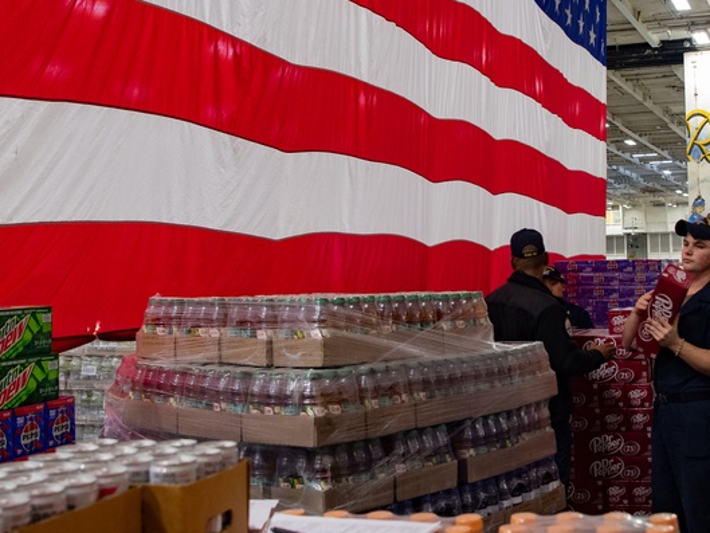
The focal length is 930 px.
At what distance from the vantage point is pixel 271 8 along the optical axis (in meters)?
5.25

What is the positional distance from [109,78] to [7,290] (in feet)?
3.51

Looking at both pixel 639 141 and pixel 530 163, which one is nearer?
pixel 530 163

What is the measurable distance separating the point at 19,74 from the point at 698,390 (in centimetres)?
329

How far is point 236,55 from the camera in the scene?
496cm

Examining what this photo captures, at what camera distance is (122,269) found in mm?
4324

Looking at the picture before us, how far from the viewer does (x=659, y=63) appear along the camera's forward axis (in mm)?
20487

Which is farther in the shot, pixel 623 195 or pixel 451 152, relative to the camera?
pixel 623 195

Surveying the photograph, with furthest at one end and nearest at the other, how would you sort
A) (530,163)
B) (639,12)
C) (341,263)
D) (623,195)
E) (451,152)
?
(623,195) → (639,12) → (530,163) → (451,152) → (341,263)

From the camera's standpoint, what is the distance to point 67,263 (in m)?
4.06

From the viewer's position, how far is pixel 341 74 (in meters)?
5.83

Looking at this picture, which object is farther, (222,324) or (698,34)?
(698,34)

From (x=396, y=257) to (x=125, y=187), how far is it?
2.54 m

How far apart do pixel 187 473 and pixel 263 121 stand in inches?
145

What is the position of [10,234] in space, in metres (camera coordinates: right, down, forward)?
(-1.37, -0.13, 3.82)

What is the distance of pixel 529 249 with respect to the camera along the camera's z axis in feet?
17.7

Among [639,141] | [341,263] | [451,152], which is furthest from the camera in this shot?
[639,141]

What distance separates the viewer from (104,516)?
61.4 inches

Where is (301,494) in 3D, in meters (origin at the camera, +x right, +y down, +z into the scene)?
(-0.18, 0.79, 3.26)

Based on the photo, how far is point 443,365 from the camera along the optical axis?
3771 mm

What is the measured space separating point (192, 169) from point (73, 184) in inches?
29.1

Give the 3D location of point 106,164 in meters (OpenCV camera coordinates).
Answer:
(-1.10, -0.45, 4.23)

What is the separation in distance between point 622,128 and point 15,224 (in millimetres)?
27854
